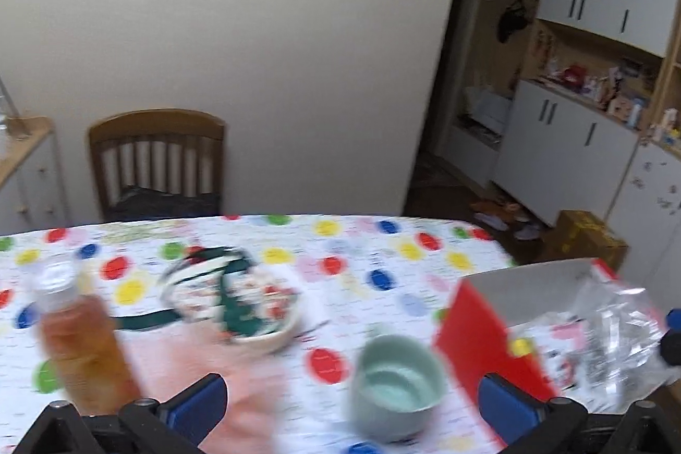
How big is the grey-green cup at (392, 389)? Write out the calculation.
True size ~ 10.0 cm
Opposite edges: (365, 435), (420, 343)
Apparent size = sqrt((420 - 365)**2 + (435 - 343)**2) = 107 px
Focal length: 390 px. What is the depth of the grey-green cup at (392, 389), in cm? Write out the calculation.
Depth = focal length * true size / apparent size = 390 * 10.0 / 107 = 36.4 cm
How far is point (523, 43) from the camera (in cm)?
233.7
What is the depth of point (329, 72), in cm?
110.7
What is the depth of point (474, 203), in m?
2.56
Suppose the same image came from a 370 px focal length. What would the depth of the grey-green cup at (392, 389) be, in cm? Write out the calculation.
Depth = focal length * true size / apparent size = 370 * 10.0 / 107 = 34.6 cm
